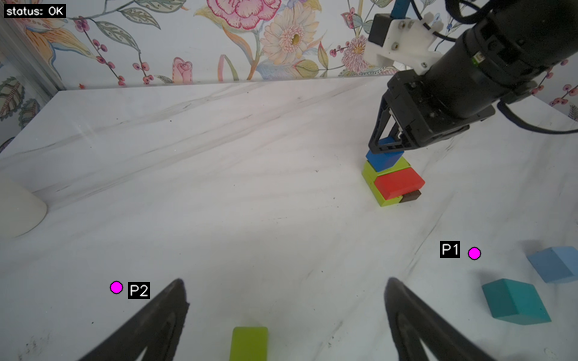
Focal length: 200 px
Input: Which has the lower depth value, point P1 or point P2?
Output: point P2
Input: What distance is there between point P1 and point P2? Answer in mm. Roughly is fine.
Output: 419
